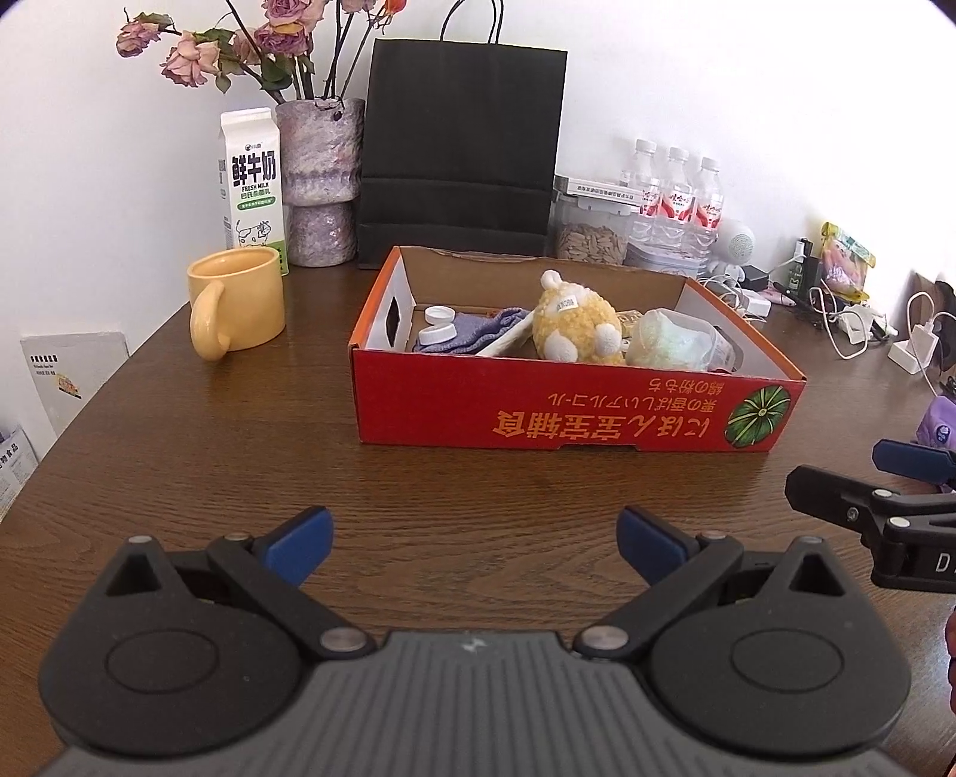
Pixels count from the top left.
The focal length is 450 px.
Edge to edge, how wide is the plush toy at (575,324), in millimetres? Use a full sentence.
A gripper closing on the plush toy at (575,324) needs an opening of about 50 millimetres.
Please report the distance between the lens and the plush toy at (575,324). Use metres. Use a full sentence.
The range from the camera to the plush toy at (575,324) is 0.246 metres.
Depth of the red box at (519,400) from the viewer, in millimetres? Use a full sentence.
From where the picture was taken, the red box at (519,400) is about 265 millimetres away.
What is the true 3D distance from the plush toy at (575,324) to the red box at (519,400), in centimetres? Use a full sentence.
Measured in 3D, the distance from the plush toy at (575,324) to the red box at (519,400) is 5.6 centimetres.
